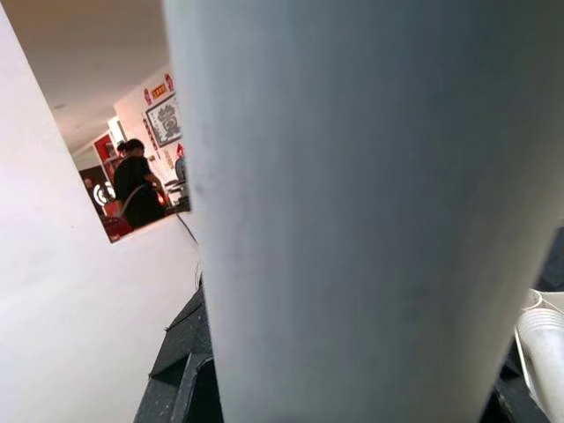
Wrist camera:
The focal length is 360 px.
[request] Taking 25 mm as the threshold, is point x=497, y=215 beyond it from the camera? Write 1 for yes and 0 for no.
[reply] 1
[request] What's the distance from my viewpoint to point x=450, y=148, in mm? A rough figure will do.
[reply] Point x=450, y=148 sits about 44 mm away.
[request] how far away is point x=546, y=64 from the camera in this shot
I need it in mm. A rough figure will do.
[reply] I'd estimate 44 mm.
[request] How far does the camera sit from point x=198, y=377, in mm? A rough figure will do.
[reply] Roughly 64 mm.
